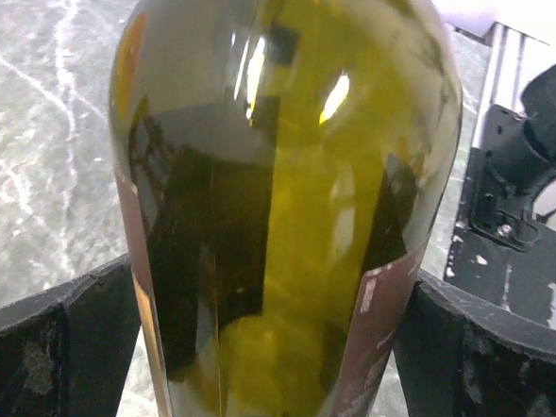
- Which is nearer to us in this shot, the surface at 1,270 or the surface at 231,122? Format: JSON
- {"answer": "surface at 231,122"}
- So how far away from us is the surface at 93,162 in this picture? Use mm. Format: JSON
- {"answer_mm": 379}
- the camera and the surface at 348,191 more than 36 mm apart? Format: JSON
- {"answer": true}
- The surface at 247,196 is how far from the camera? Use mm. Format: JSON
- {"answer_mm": 75}
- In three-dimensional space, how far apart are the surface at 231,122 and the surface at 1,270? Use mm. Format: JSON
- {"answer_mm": 331}
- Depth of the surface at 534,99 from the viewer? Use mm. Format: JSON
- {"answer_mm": 383}
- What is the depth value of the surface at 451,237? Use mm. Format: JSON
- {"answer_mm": 420}
